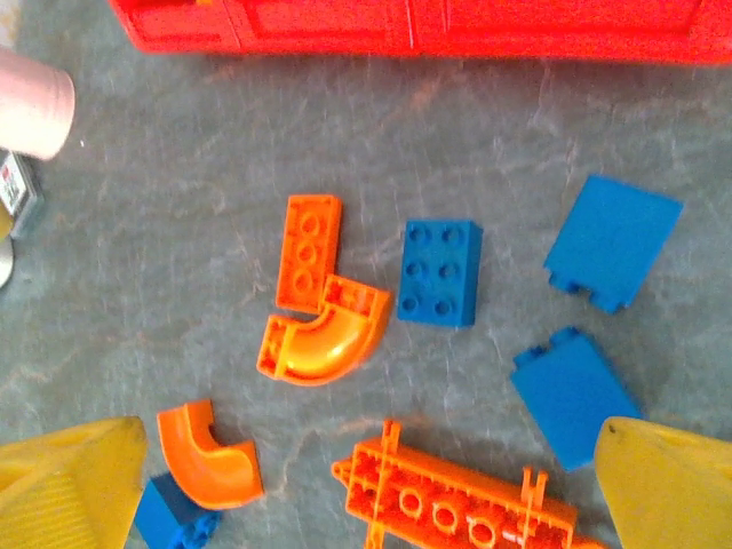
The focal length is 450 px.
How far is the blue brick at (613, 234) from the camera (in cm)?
15.7
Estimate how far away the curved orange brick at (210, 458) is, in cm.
27.2
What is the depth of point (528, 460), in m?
0.19
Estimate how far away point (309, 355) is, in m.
0.24
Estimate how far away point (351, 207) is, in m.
0.25
